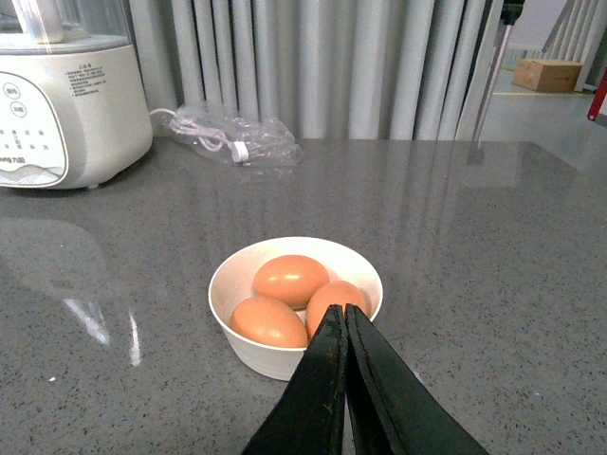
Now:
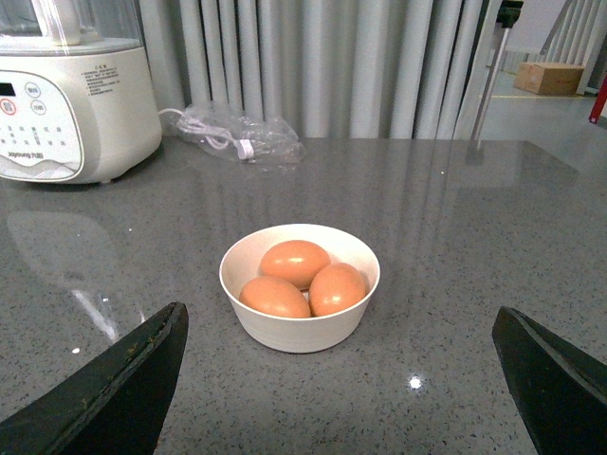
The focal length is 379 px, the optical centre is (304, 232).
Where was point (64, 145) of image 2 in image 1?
[47, 149]
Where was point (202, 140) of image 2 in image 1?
[195, 142]
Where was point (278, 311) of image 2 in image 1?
[272, 338]
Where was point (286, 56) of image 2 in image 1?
[283, 54]
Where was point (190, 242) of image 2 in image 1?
[180, 253]
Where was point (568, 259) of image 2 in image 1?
[580, 271]
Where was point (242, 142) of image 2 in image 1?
[236, 144]
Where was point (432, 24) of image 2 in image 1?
[433, 21]
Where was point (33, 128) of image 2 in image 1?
[14, 131]
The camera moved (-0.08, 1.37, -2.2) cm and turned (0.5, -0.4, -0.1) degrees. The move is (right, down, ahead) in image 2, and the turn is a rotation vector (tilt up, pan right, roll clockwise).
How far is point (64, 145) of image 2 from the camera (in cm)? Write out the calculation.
In image 1: (47, 149)
Lens distortion: small
Without the rotation = (47, 149) rotated by (-0.5, 0.4, 0.1) degrees = (51, 152)
Disparity in x = 51 - 64 = -13 px
Pixels from centre = 51 - 304 = -253 px
Depth = (focal length * move right - pixels from centre * move ahead) / disparity = (379 * (-0.08) - (-253) * (-2.2)) / (-13) = (-30.32 - 556.6) / (-13) = -586.92 / (-13) = 45.1 cm
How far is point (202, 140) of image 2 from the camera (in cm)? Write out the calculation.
In image 1: (195, 142)
Lens distortion: small
Without the rotation = (195, 142) rotated by (-0.5, 0.4, 0.1) degrees = (198, 145)
Disparity in y = 145 - 140 = 5 px, too small to triangulate
Depth ~ 64.4 cm
